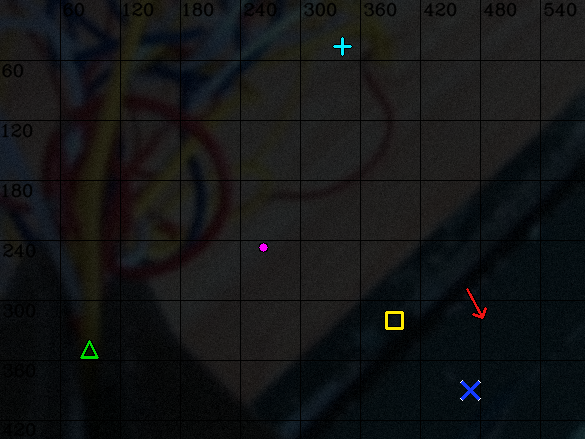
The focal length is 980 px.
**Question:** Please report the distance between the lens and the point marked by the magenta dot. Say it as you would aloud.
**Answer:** fourteen inches

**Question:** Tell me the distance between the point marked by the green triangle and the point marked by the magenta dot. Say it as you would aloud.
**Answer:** ten inches

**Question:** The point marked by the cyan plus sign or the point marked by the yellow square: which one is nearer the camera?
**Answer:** the point marked by the cyan plus sign

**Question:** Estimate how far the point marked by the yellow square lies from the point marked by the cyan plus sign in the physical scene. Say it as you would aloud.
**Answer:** five inches

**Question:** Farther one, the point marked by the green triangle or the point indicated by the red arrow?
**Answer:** the point indicated by the red arrow

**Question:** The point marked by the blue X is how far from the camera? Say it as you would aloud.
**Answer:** eighteen inches

